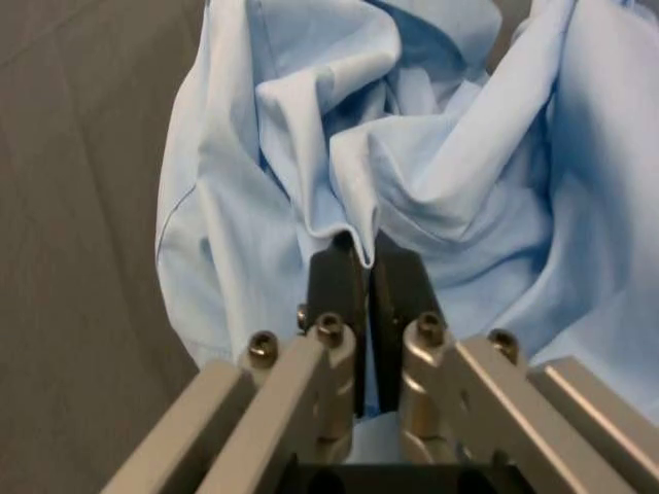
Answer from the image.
How far from the camera would you say point (x=137, y=428) is? [centimeters] Round it.
18

Is the gap between the camera and point (x=229, y=50) smaller than 30 cm?
yep

Which is nearer in depth, point (x=302, y=141) or point (x=160, y=325)?
point (x=302, y=141)

Could you figure out which of point (x=278, y=122) and point (x=130, y=246) is farther away?
point (x=130, y=246)

